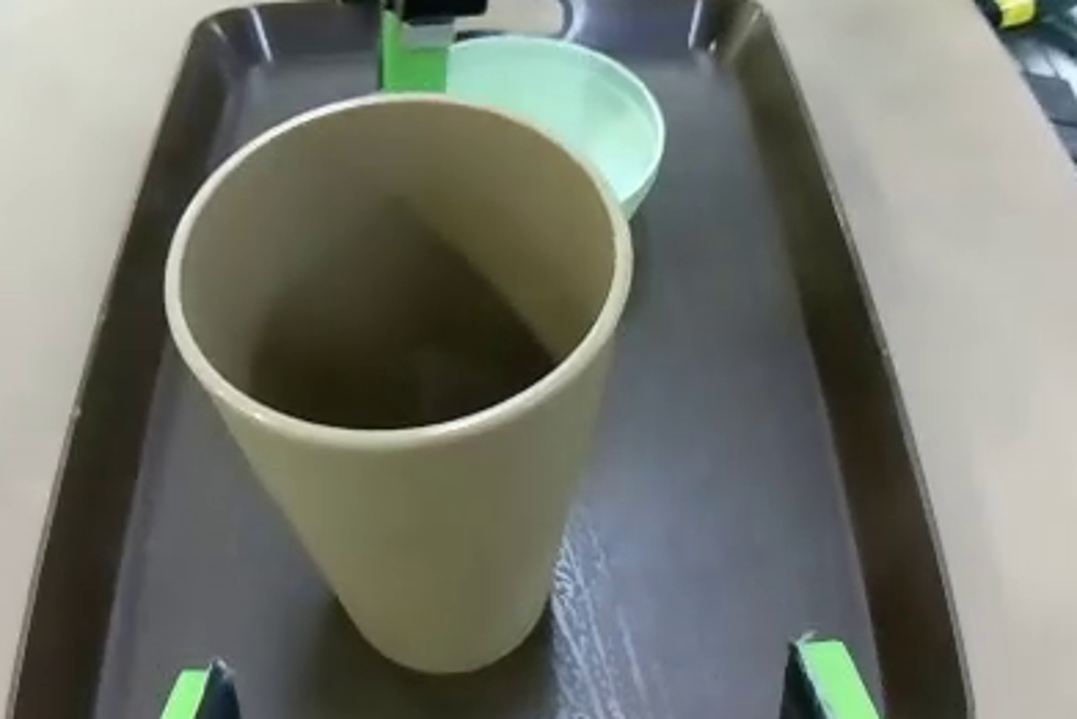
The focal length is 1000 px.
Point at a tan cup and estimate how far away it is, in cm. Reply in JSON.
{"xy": [398, 285], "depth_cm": 25.1}
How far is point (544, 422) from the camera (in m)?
0.169
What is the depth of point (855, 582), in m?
0.310
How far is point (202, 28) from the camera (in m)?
0.469
